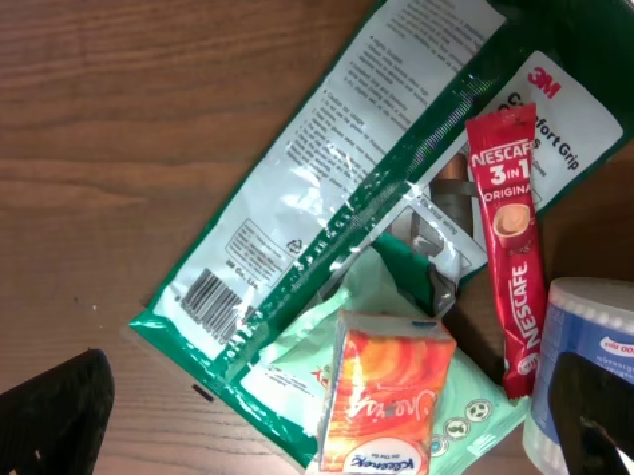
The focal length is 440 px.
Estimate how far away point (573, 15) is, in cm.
19.8
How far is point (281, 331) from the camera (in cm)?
24.1
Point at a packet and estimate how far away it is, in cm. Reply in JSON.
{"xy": [500, 131], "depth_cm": 19.2}
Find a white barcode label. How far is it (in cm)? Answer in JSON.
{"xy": [213, 305], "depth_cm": 24.7}
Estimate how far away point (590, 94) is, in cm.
20.1
